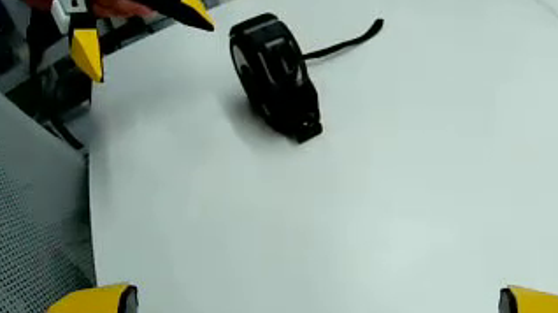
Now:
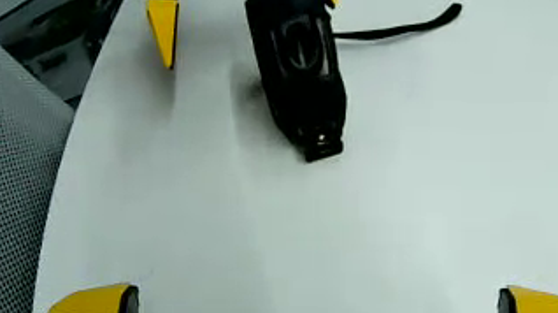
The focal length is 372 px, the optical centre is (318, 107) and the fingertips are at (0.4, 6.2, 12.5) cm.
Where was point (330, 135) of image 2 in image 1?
[311, 121]
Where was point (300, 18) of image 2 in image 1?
[278, 40]
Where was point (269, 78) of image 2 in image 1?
[257, 91]
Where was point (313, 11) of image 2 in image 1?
[286, 35]
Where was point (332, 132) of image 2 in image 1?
[312, 119]
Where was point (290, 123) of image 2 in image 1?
[280, 117]
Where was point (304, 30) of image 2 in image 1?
[284, 48]
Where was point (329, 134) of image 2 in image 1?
[310, 121]
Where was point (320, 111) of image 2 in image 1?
[300, 107]
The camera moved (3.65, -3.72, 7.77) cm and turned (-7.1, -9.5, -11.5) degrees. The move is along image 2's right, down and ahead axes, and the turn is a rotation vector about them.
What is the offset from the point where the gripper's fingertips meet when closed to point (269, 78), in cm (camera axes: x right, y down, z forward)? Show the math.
Same point in image 1: (257, 91)
Lens distortion: small
With the camera's turn undone = (257, 91) rotated by (7.1, 9.5, 11.5) degrees = (328, 39)
Parallax in x = 328 - 269 = 59 px
Pixels from centre = 328 - 318 = 10 px
Depth = (focal length * move right - pixels from centre * move ahead) / parallax = (372 * 3.65 - 10 * 7.77) / 59 = (1357.8 - 77.7) / 59 = 1280.1 / 59 = 21.7 cm
Right of the camera = (x - centre x) * depth / focal length = (269 - 318) * 21.7 / 372 = -2.9 cm
Down from the camera = (y - centre y) * depth / focal length = (78 - 107) * 21.7 / 372 = -1.7 cm
Offset = (right, down, depth) - fingertips = (-2.9, -1.7, 21.7) - (0.4, 6.2, 12.5) = (-3.3, -7.9, 9.2) cm
Would the fingertips close on that exact spot? no
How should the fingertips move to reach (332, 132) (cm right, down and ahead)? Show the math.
Same point in image 1: (312, 119)
Lens distortion: small
With the camera's turn undone = (312, 119) rotated by (7.1, 9.5, 11.5) degrees = (376, 78)
Parallax in y = 78 - 132 = -54 px
Pixels from centre = 78 - 107 = -29 px
Depth = (focal length * move down - pixels from centre * move ahead) / parallax = (372 * (-3.72) - (-29) * 7.77) / (-54) = (-1383.84 - (-225.33)) / (-54) = -1158.51 / (-54) = 21.5 cm
Right of the camera = (x - centre x) * depth / focal length = (332 - 318) * 21.5 / 372 = 0.8 cm
Down from the camera = (y - centre y) * depth / focal length = (132 - 107) * 21.5 / 372 = 1.4 cm
Offset = (right, down, depth) - fingertips = (0.8, 1.4, 21.5) - (0.4, 6.2, 12.5) = (0.4, -4.8, 9.0) cm
Would the fingertips close on that exact spot? no
